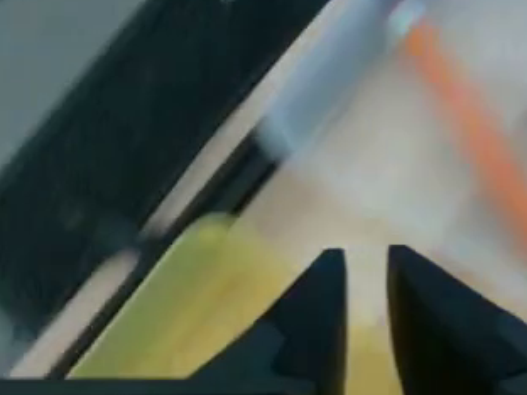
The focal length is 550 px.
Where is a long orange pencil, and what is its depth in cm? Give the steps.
Location: (507, 188)
Endpoints: (469, 159), (506, 138)
Apparent span = √((506 - 469)² + (159 - 138)²) = 43 px
True span ≈ 2.4 cm
Distance = focal length × true span / apparent span = 550 × 2.4 / 43 = 30.7 cm
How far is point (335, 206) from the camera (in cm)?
29.5
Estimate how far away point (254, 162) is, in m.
0.305
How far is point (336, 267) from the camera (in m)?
0.094
